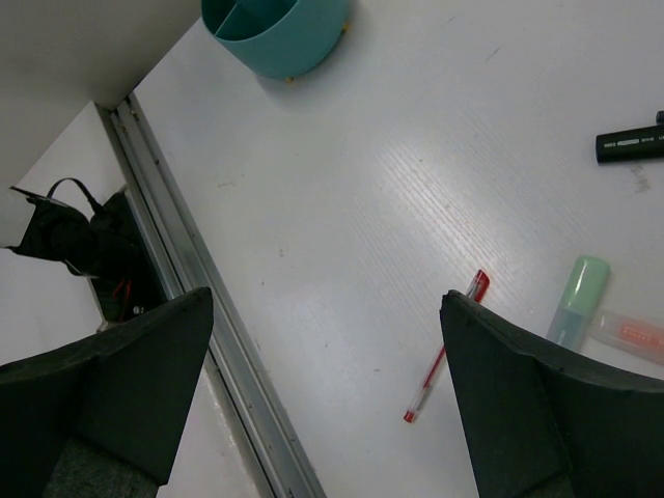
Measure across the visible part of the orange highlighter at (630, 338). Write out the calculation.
Actual size ≈ 2.5 cm
Endpoints: (626, 350), (638, 319)
Apparent size = √((638 − 626)² + (350 − 319)²) = 33 px
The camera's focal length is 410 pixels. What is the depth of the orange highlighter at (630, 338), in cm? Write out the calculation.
Distance = focal length × actual size ÷ apparent size = 410 × 2.5 ÷ 33 = 31.1 cm
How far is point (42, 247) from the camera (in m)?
0.426
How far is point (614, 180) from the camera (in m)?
0.330
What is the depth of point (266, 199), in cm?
47.7
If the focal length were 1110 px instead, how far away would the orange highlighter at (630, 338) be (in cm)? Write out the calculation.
Distance = focal length × actual size ÷ apparent size = 1110 × 2.5 ÷ 33 = 84.1 cm
